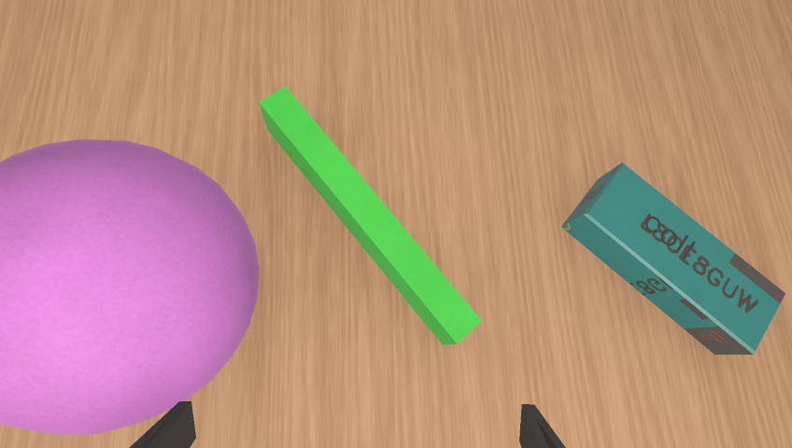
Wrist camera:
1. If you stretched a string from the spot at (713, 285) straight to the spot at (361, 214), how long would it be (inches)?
5 inches
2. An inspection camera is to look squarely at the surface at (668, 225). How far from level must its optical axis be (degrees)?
90°
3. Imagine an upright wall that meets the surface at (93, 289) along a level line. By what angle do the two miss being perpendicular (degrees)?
23°
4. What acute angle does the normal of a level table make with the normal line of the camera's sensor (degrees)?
18°
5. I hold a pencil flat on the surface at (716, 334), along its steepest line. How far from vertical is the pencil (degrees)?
0°
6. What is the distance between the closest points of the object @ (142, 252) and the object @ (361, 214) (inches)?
1 inch
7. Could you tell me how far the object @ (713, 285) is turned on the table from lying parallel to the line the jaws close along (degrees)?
40°
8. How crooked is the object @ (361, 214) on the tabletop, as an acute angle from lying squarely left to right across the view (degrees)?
50°
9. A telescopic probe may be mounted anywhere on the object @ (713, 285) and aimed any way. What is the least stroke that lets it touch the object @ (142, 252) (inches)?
4 inches
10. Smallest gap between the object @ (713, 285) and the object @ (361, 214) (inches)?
2 inches
